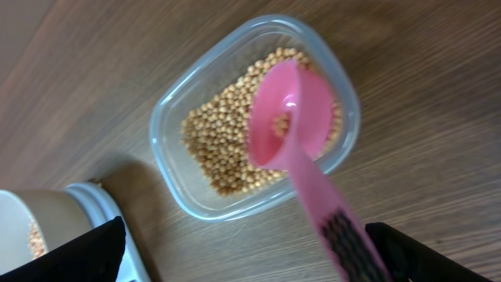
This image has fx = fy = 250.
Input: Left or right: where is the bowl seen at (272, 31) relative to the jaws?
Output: right
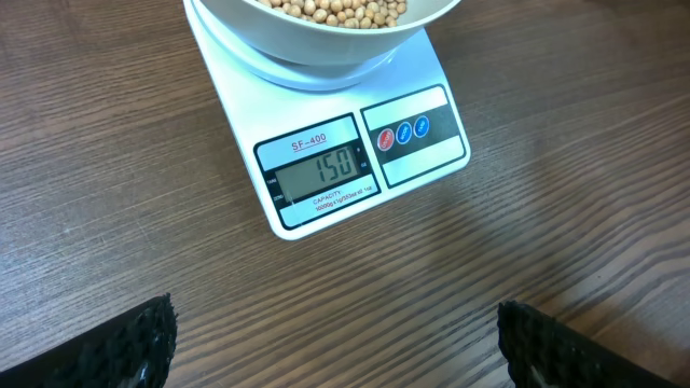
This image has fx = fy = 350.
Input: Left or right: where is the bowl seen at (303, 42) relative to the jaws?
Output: left
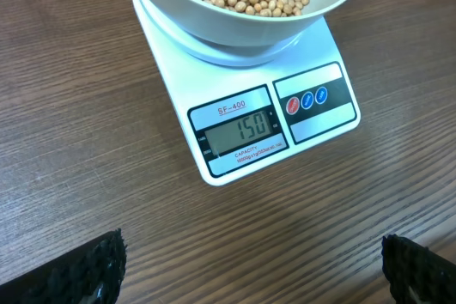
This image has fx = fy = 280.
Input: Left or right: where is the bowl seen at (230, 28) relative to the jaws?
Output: left
